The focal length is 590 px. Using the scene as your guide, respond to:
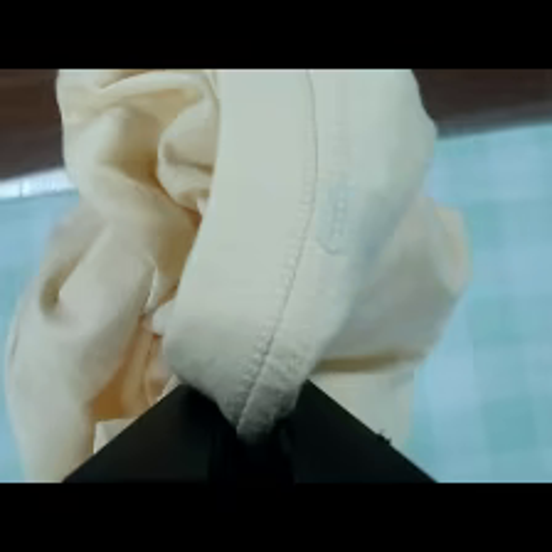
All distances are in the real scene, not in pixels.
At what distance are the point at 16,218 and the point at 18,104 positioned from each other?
86 millimetres

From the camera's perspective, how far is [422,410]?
1.492ft

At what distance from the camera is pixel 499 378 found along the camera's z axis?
454 mm

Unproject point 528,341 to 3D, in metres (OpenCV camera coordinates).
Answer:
(0.209, 0.043, 0.456)

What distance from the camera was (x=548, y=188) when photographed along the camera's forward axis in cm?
46.6

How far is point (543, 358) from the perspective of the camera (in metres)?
0.454

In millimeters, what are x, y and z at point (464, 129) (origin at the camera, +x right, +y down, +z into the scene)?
(166, -125, 474)

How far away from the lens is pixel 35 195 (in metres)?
0.445

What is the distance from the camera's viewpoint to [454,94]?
0.475 metres

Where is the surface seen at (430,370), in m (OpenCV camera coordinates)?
(0.134, 0.066, 0.458)

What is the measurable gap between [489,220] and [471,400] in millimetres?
142

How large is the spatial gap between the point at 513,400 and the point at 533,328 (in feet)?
0.188

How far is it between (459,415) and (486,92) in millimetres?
256

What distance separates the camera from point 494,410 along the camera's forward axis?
45.1 cm

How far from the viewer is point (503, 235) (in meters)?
0.466

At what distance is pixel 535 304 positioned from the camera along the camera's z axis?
0.459 m

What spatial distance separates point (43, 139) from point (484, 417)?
39.5 cm

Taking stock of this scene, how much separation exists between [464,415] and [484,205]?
0.541 ft
